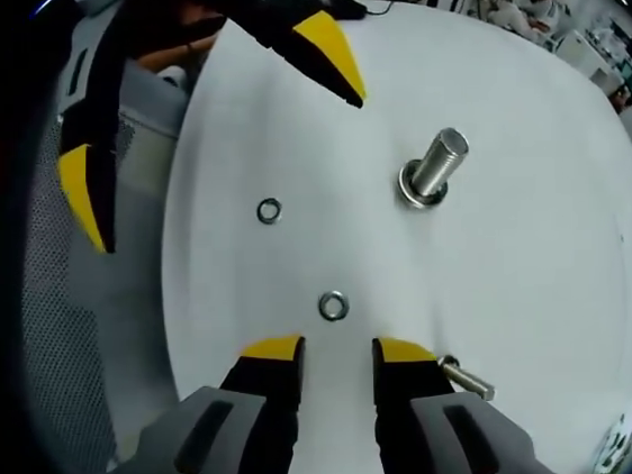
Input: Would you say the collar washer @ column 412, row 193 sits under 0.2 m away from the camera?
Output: yes
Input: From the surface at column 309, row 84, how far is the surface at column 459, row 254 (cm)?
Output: 20.0 cm or so.
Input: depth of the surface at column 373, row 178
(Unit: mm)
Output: Somewhere near 167 mm.
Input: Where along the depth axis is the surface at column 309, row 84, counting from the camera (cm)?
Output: 19.7 cm from the camera.
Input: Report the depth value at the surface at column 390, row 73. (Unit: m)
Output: Somewhere near 0.195 m.
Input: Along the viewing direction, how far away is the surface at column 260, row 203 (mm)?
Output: It's roughly 169 mm from the lens.
